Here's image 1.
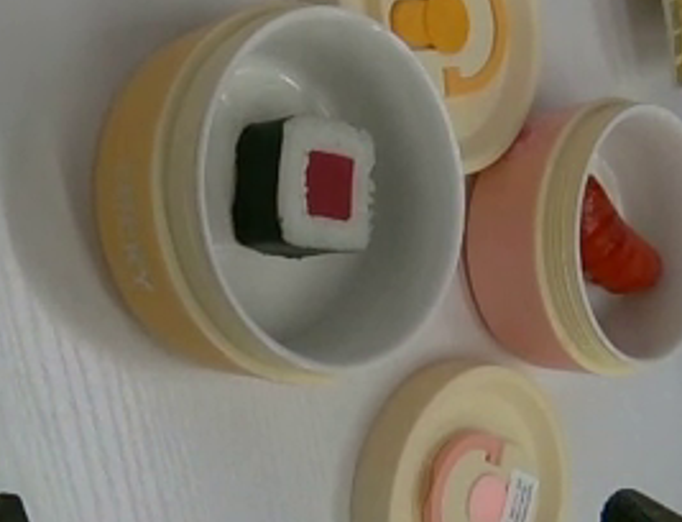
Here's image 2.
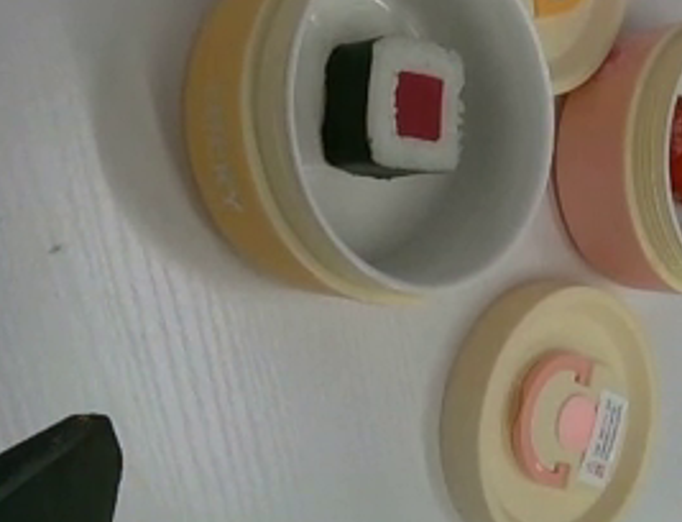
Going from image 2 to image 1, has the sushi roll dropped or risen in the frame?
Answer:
Dropped.
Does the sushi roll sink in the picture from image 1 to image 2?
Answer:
No.
